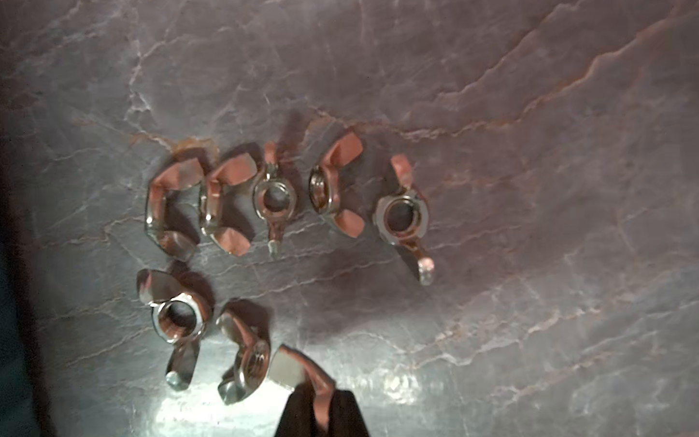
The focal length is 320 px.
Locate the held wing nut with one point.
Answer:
[297,366]

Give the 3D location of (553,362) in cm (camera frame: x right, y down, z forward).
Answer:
(8.0, 5.3, 13.5)

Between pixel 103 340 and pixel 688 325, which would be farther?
pixel 688 325

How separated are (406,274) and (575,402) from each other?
0.087 metres

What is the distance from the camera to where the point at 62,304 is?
11.1 centimetres

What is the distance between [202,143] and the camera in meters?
0.111

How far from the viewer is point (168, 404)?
0.391ft

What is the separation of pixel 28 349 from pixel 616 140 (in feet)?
0.757

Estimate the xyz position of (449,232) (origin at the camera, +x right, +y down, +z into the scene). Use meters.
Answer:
(0.036, 0.005, 0.125)

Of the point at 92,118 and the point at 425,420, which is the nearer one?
the point at 92,118

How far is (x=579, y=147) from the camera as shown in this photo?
5.00 inches

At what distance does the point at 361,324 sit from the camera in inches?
4.90

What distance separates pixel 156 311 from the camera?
0.360 ft

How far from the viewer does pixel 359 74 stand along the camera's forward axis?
11.5cm

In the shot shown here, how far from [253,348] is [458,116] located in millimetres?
106

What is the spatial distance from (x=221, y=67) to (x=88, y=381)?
121 millimetres

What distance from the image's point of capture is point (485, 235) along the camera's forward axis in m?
0.127
